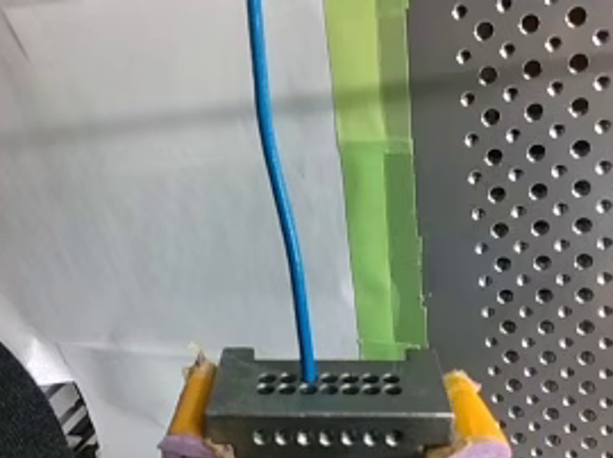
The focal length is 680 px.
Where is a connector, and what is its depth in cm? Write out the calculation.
Pixel: (325, 411)
Opposite edges: (210, 404), (450, 410)
Size in pixels = sqrt((450 - 210)**2 + (410 - 404)**2) = 240 px
Physical size ~ 4.3 cm
Depth = focal length * physical size / size in pixels = 680 * 4.3 / 240 = 12.2 cm
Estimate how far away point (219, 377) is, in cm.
13.1
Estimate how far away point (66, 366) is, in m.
0.565
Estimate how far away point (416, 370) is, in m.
0.132
